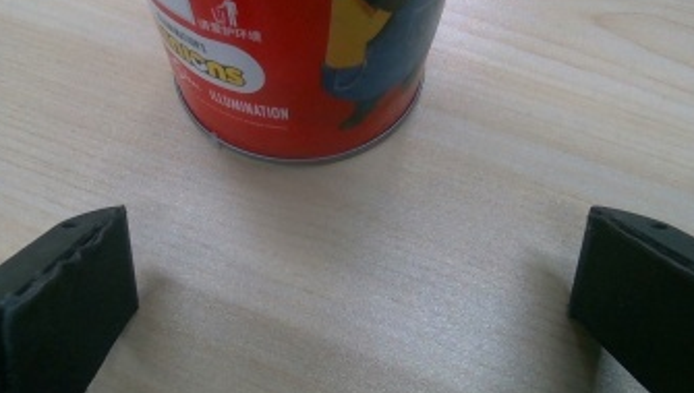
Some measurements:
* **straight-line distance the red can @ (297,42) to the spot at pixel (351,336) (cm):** 6
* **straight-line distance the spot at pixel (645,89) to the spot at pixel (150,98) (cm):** 14
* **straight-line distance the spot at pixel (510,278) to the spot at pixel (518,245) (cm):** 1
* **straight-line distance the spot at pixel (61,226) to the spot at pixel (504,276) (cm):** 9
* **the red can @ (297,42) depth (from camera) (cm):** 8
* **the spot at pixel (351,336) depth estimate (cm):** 10
